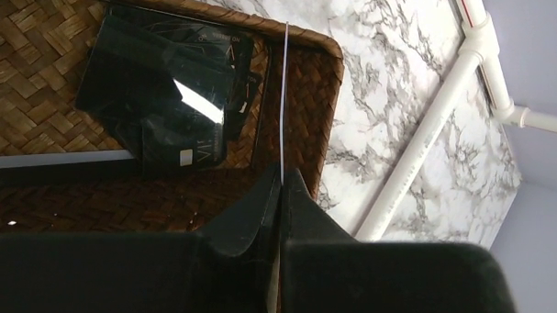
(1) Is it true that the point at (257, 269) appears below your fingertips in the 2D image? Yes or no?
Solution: Yes.
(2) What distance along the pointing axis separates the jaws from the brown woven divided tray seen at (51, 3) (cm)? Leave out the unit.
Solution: 8.4
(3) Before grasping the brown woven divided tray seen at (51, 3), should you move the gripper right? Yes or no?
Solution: No.
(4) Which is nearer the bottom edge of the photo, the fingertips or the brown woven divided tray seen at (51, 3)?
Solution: The fingertips.
